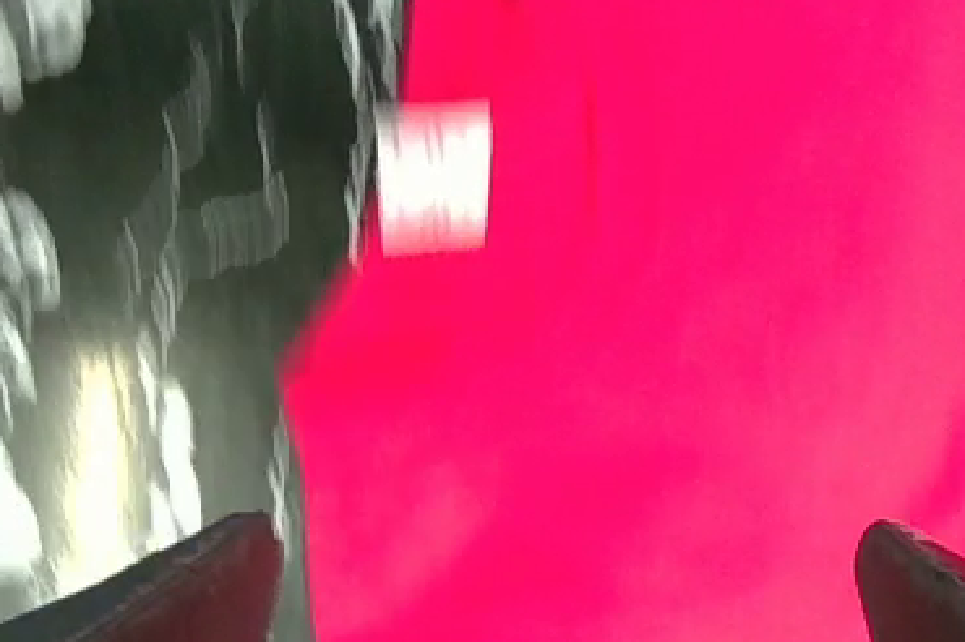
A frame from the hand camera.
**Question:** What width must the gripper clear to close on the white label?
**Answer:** Something like 3.3 centimetres.

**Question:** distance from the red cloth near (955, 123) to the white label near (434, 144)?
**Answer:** Just about 17.6 centimetres.

